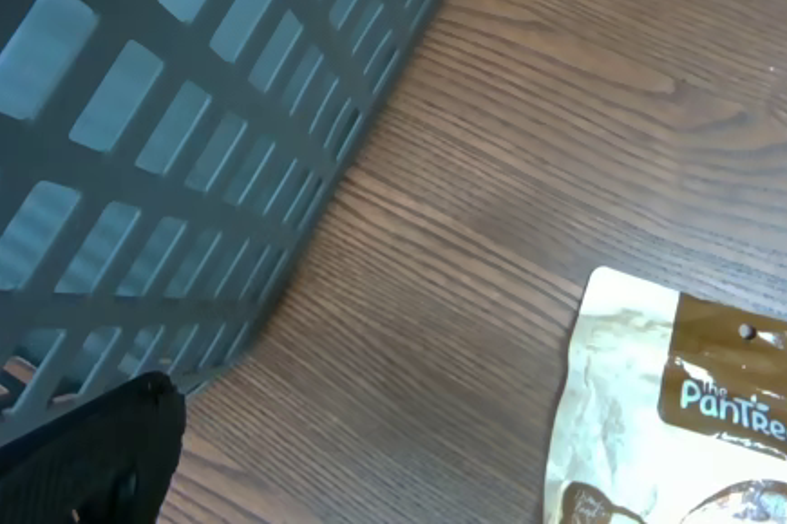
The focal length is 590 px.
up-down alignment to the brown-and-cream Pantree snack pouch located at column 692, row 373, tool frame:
0.114 m down
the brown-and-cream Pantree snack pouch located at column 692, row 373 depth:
0.264 m
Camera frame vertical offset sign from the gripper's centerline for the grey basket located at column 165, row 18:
Up
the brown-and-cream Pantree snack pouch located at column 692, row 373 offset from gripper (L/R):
0.094 m to the right
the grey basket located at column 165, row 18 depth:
0.139 m
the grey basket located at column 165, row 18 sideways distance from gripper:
0.075 m to the left
